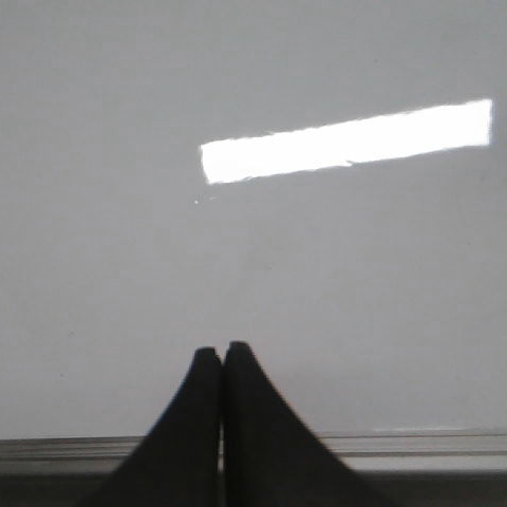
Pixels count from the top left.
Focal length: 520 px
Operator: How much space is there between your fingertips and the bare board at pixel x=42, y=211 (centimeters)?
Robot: 24 centimeters
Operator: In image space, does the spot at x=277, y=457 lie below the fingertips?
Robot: Yes
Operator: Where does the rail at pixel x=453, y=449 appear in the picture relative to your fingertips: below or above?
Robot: Below
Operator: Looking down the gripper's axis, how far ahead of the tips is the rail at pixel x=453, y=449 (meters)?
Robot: 0.10 meters
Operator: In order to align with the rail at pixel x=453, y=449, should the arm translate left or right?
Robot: Right
